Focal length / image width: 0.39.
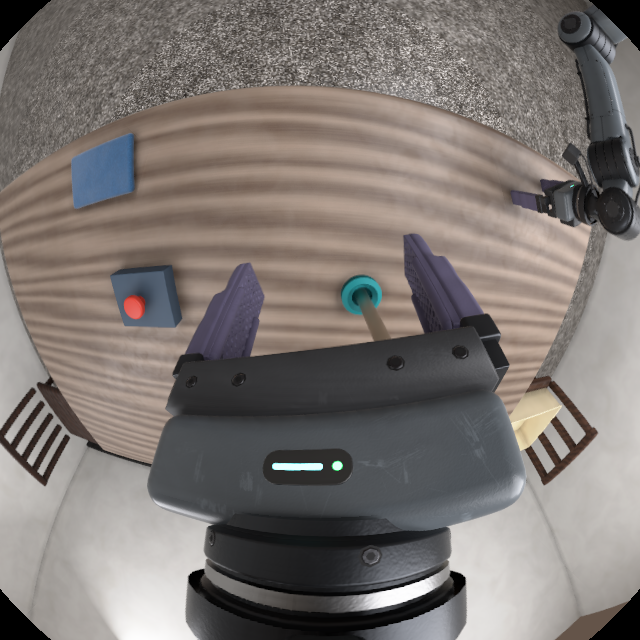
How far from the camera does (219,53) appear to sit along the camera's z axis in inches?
23.93

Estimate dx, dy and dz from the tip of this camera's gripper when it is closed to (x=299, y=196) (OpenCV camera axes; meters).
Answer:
(-0.036, -0.155, 0.200)

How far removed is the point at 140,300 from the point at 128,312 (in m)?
0.036

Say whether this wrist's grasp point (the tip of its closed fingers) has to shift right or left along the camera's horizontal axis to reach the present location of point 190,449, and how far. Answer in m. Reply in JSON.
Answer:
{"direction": "left", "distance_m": 0.038}

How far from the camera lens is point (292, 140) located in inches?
12.00

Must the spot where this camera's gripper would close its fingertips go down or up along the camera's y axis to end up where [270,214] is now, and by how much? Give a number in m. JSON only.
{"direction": "up", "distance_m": 0.130}

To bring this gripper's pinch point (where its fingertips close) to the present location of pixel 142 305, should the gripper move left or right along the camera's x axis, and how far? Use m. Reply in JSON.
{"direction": "left", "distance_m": 0.309}

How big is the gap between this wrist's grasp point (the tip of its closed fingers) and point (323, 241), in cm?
25.5

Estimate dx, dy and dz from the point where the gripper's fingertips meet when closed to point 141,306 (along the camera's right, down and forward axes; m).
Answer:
(-0.309, 0.009, 0.204)

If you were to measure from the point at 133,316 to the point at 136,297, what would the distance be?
3.7 centimetres

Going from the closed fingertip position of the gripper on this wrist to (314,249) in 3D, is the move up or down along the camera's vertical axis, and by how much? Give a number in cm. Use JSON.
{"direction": "up", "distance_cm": 8.1}

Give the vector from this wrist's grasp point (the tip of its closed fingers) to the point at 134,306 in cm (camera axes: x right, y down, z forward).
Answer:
(-32.3, 0.9, 20.0)

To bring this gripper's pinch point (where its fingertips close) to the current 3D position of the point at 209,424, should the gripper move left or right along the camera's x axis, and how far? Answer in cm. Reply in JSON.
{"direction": "left", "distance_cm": 3.4}

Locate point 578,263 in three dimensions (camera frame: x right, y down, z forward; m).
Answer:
(0.706, -0.154, 0.414)

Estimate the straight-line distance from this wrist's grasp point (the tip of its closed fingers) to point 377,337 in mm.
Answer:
174

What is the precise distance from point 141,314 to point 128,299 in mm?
36

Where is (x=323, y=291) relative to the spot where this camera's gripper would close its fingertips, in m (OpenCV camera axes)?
(0.001, -0.016, 0.280)

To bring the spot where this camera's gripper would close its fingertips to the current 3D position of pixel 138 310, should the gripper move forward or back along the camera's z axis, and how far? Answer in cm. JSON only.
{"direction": "forward", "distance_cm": 20.4}

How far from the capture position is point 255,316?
14.6 cm

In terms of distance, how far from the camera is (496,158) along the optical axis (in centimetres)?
31.1
